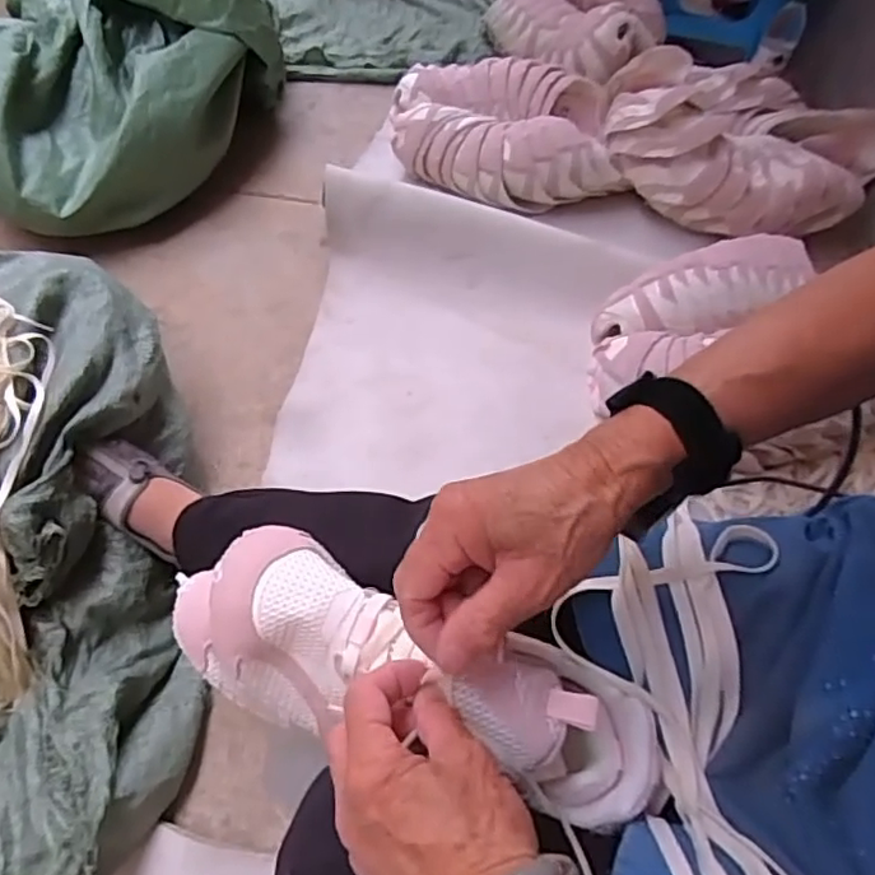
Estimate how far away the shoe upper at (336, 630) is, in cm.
39.1
